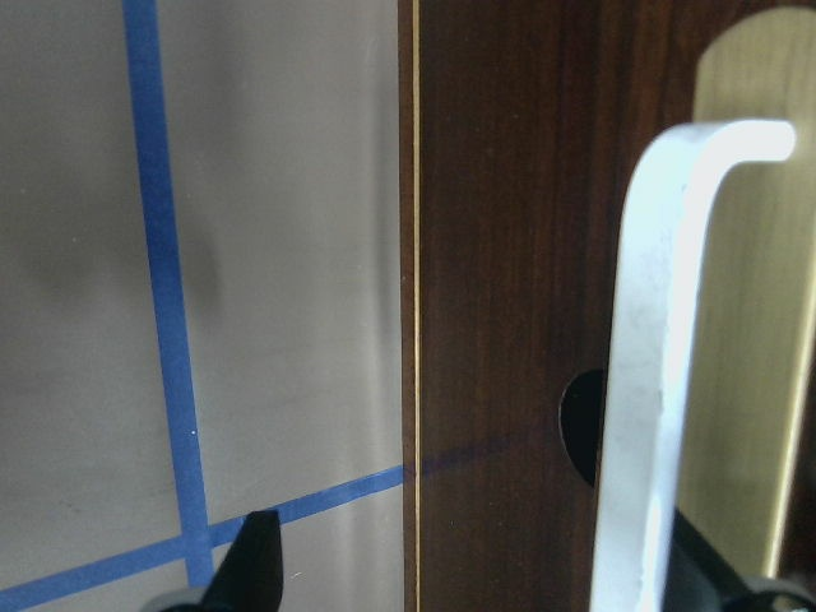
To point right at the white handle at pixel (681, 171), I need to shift 1.3 in right and 3.4 in up.
